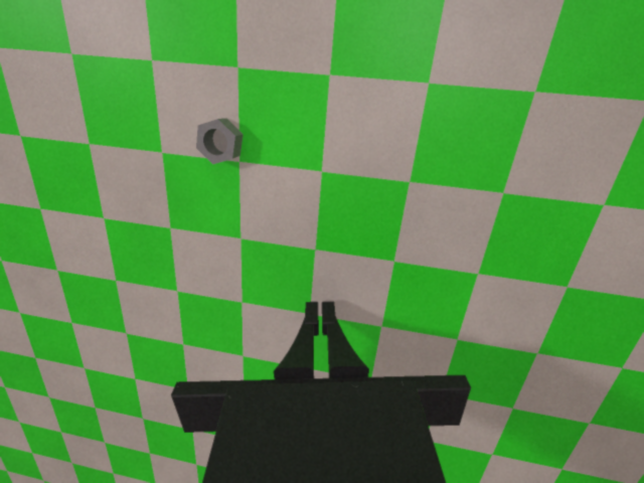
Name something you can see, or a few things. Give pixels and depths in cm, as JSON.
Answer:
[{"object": "nut", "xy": [209, 145], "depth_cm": 13.8}]

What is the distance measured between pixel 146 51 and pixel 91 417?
0.247 metres

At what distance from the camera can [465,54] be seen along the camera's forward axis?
0.376ft

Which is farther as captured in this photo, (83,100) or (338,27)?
(83,100)

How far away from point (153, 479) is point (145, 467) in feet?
0.046

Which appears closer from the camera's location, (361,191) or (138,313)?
(361,191)

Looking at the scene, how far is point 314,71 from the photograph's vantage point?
0.125m

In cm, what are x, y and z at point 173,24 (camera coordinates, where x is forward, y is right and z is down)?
(12.7, -5.8, -8.4)

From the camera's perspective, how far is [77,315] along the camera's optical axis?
0.197 meters

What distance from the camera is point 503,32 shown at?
0.362ft

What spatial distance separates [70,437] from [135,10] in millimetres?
295

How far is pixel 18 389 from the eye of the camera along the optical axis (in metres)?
0.238

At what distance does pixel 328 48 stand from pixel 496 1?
57 mm

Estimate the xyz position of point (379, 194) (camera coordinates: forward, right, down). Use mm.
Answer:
(139, 25, -20)

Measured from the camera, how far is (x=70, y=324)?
20.2 centimetres

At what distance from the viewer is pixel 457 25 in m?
0.112

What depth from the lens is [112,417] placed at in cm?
23.1

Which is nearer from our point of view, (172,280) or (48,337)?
(172,280)
